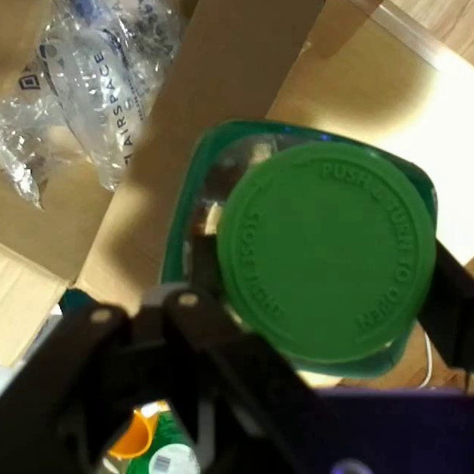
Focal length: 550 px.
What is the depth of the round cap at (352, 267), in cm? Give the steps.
Real size ≈ 5.6 cm
Edges: (222, 210), (424, 299)
Size in pixels = √((424 − 222)² + (299 − 210)²) = 221 px
Depth = focal length × real size ÷ size in pixels = 550 × 5.6 ÷ 221 = 13.9 cm
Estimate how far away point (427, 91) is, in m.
0.600
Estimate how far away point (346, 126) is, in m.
0.628
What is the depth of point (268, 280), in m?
0.139
